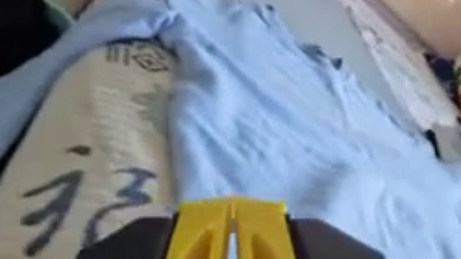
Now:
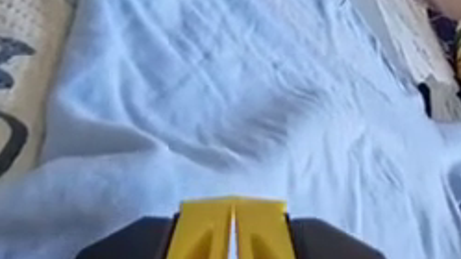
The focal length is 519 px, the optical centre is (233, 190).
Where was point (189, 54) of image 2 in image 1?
[250, 156]
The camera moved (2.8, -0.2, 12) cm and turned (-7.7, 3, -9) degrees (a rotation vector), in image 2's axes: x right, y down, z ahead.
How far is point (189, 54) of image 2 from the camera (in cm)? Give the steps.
In image 1: (250, 156)
Lens distortion: small
Corrected for the turn = (250, 156) rotated by (7.7, -3, 9) degrees = (234, 86)
Parallax in x = 234 - 189 = 45 px
Pixels from centre = 234 - 233 = 1 px
Depth = (focal length * move right - pixels from centre * move ahead) / parallax = (519 * 2.8 - 1 * 12) / 45 = (1453.2 - 12) / 45 = 1441.2 / 45 = 32.0 cm
